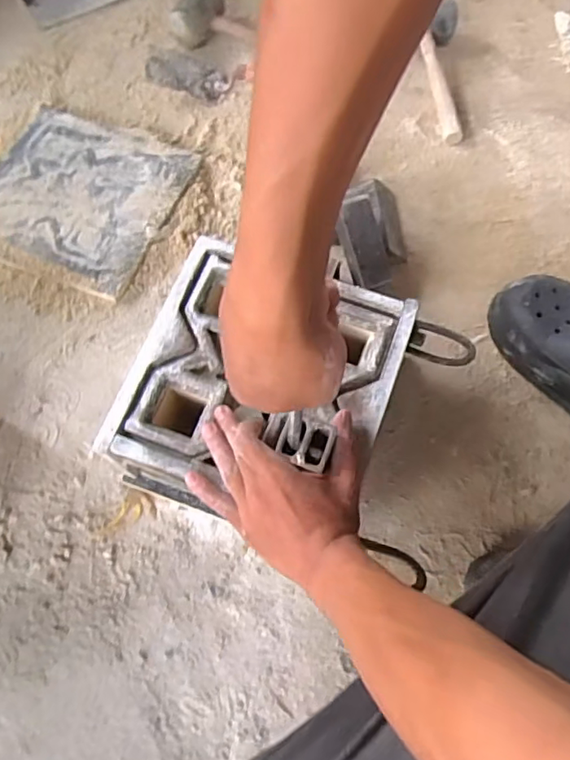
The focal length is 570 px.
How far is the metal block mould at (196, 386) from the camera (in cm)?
56.4
